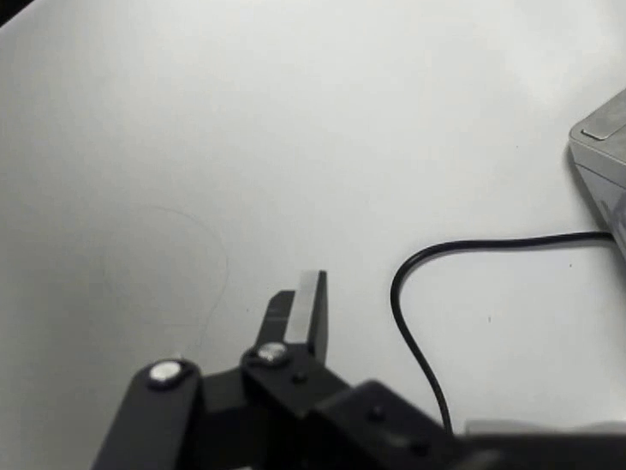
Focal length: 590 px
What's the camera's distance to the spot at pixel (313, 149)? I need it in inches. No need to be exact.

16 in

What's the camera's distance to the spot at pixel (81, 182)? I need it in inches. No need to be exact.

15 in

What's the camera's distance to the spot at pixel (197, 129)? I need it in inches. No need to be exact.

15 in

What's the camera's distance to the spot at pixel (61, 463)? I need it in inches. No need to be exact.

19 in

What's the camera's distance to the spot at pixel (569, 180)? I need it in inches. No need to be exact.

17 in

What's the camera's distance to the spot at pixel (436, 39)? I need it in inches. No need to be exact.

15 in

